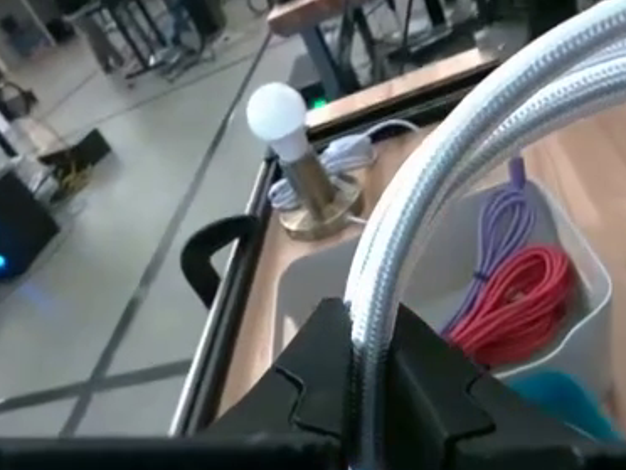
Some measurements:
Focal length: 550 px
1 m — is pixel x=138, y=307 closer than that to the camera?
no
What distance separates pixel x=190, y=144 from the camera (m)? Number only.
3.820
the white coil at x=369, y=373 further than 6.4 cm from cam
yes
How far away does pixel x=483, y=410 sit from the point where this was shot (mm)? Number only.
64
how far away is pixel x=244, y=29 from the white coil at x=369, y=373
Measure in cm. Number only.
594.1
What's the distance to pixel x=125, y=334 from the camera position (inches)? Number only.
90.2
